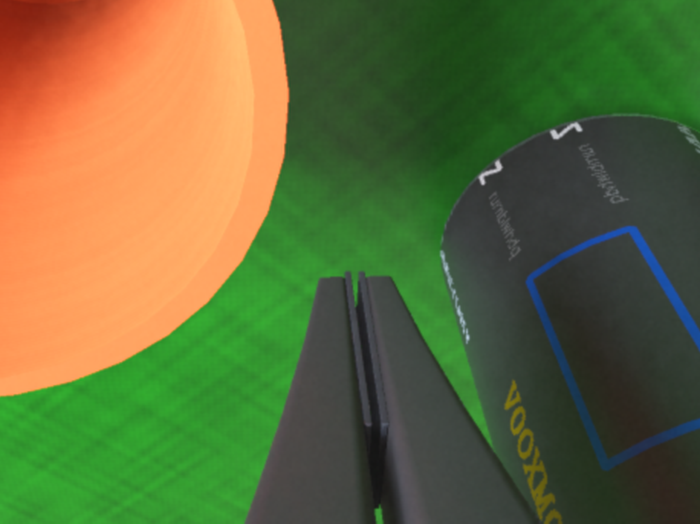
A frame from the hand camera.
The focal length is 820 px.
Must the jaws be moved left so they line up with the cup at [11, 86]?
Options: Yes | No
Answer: Yes
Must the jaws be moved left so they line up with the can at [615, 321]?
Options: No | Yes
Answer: No
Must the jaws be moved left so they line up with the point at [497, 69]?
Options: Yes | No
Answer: No
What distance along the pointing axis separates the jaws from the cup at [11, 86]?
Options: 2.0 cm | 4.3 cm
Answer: 4.3 cm
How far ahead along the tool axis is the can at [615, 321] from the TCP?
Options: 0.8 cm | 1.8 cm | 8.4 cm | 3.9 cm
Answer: 1.8 cm
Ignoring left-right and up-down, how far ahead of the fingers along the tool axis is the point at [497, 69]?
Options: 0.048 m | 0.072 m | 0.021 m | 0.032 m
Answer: 0.072 m
